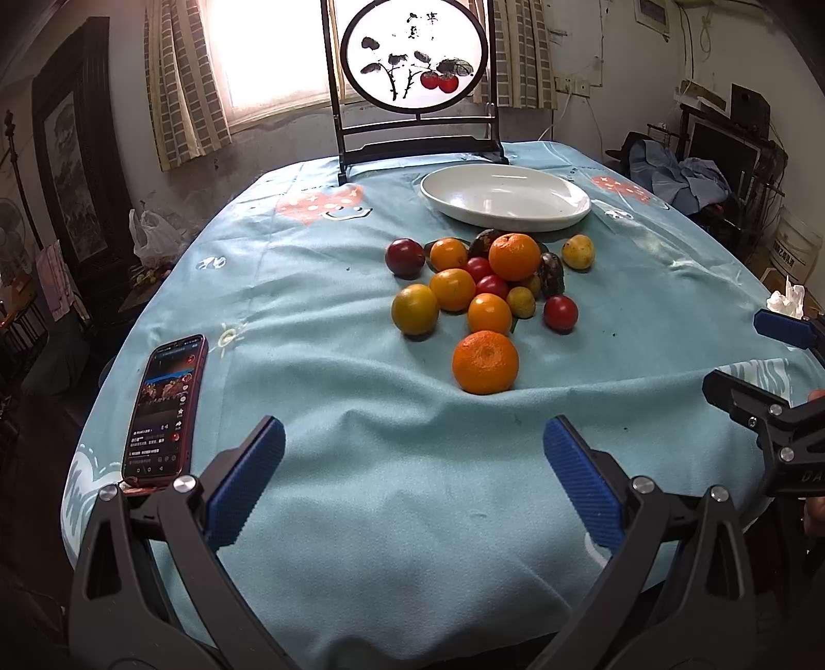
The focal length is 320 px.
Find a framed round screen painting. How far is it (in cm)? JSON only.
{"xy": [413, 56], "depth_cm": 47.5}
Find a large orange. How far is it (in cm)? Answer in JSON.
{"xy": [485, 359], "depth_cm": 19.7}
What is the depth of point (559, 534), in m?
0.123
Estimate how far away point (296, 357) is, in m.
0.242
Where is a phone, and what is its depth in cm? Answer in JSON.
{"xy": [159, 442], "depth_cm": 17.9}
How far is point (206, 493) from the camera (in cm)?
6.3
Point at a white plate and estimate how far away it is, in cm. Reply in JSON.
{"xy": [511, 198], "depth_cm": 45.5}
